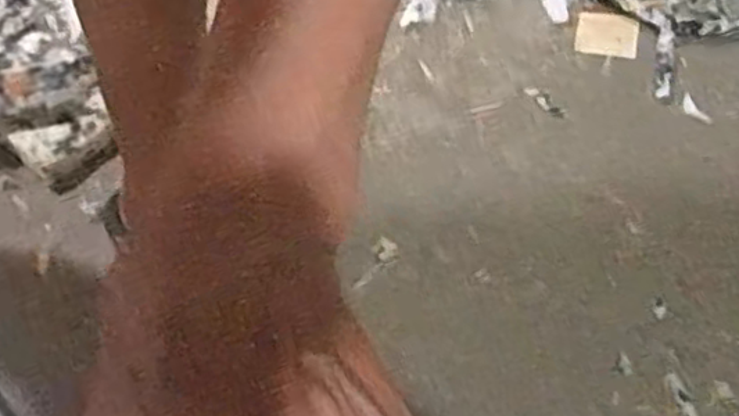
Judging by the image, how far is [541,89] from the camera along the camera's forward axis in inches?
38.11

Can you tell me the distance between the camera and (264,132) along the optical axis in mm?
238

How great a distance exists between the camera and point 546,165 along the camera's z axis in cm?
92.4

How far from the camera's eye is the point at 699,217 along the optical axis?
888 mm

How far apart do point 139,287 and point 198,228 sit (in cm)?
2.1

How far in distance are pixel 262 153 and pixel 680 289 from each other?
69.7cm

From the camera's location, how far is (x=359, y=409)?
0.233 meters

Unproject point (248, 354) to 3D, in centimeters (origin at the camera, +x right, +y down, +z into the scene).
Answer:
(-2.9, 3.6, 22.9)

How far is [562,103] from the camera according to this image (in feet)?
3.137

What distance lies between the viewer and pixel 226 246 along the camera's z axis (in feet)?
0.779

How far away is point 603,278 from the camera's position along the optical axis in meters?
0.851

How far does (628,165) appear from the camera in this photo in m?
0.914

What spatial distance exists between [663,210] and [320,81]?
2.357 ft

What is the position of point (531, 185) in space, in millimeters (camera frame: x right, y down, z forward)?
(170, -24, 916)

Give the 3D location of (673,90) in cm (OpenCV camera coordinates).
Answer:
(33.9, -13.1, 95.8)

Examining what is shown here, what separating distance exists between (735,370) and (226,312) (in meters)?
0.698

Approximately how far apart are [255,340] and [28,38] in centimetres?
81.3

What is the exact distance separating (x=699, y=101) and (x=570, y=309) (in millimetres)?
295
